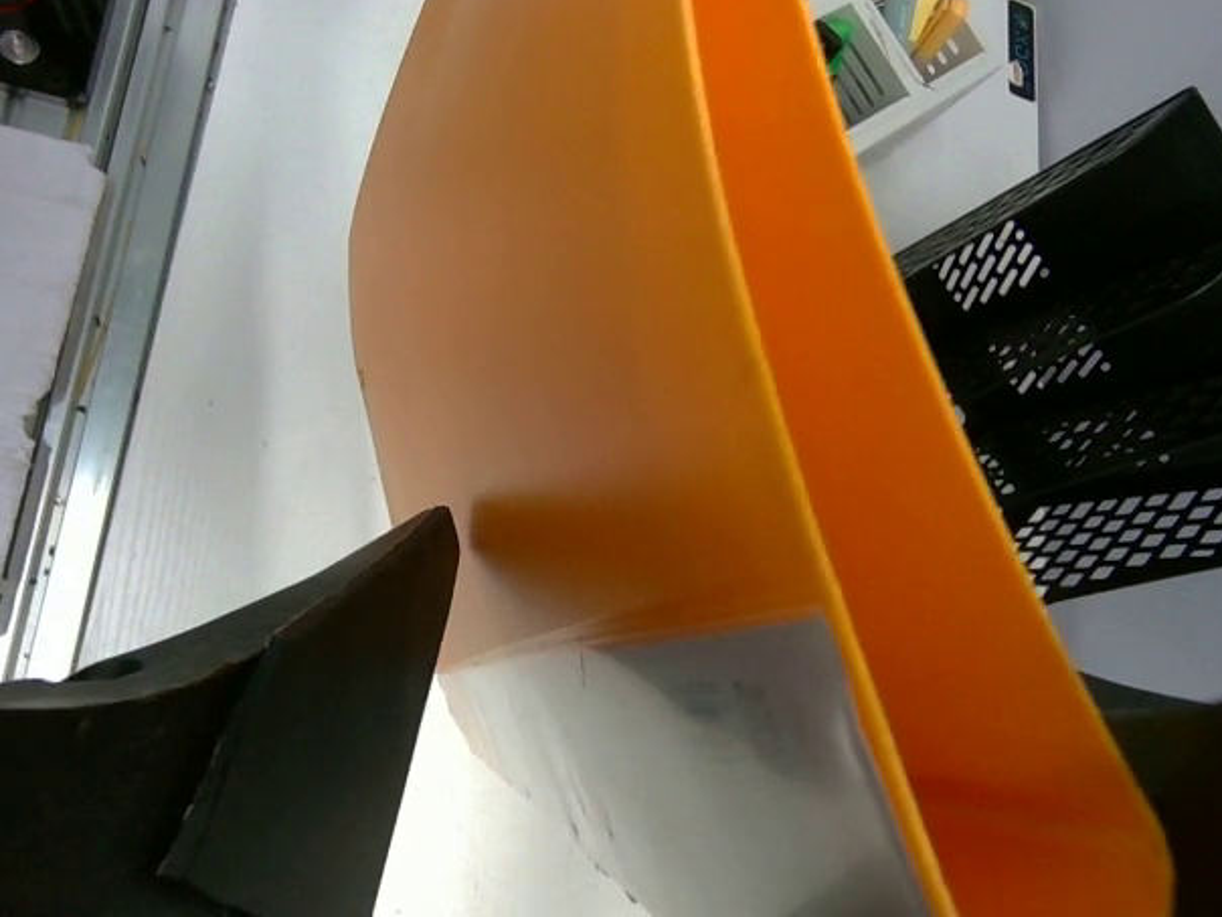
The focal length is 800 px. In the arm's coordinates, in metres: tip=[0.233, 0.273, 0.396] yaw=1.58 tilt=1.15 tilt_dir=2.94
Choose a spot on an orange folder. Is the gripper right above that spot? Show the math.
Orange folder: at (609, 351)
Where the gripper would land: (384, 588)
Gap right in the picture ≈ -0.022 m (measured in the arm's xy plane; from this camera angle, the point appears right of the landing spot)
Gap up in the picture ≈ 0.016 m
Picture right, in the arm's axes = (cos(yaw), sin(yaw)) = (cos(1.58), sin(1.58)) = (-0.009, 1.000)
Picture up, in the arm's axes = (-sin(yaw), cos(yaw)) = (-1.000, -0.009)
Move = gap right × picture right + gap up × picture up = -0.022 × (-0.009, 1.000) + 0.016 × (-1.000, -0.009) = (-0.016, -0.022) m
New position = tip + move = (0.233, 0.273) + (-0.016, -0.022) = (0.217, 0.251) m
Distance to move = √((-0.016)² + (-0.022)²) = 0.027 m
Lined up (within 0.02 m)? 0.027 ≥ 0.02, so no
